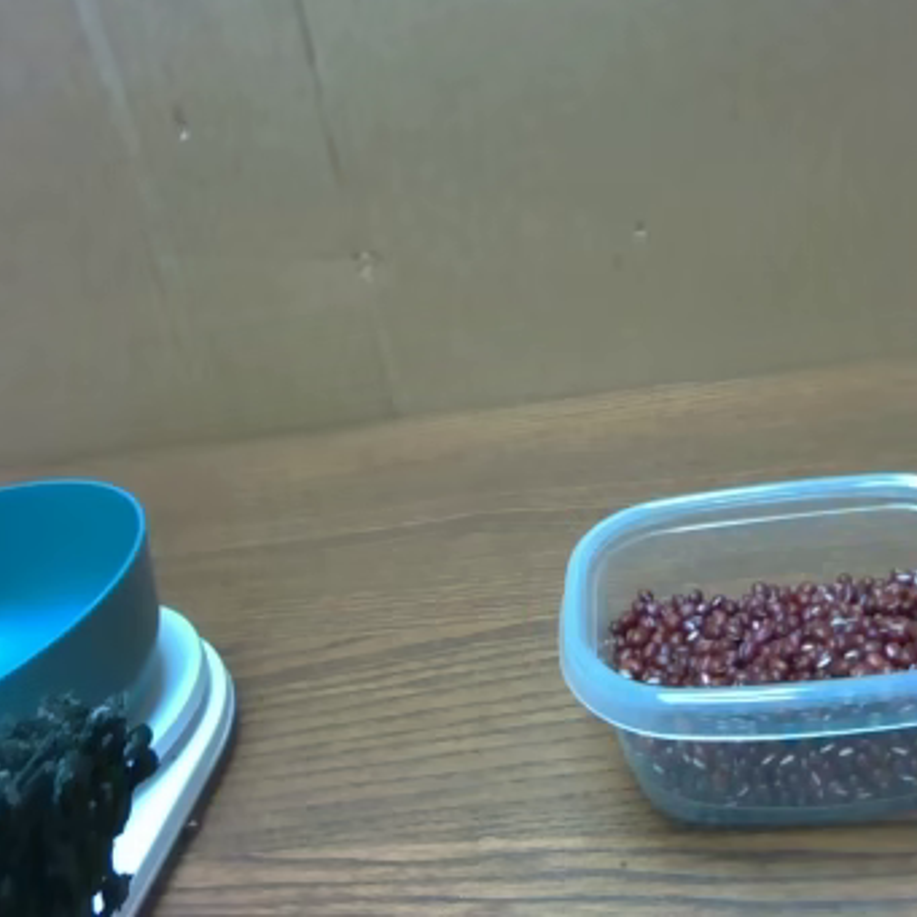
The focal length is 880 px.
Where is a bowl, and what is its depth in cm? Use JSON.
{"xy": [829, 751], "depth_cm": 25.9}
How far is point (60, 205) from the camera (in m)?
0.599
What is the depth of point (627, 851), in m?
0.292
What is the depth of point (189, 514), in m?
0.568
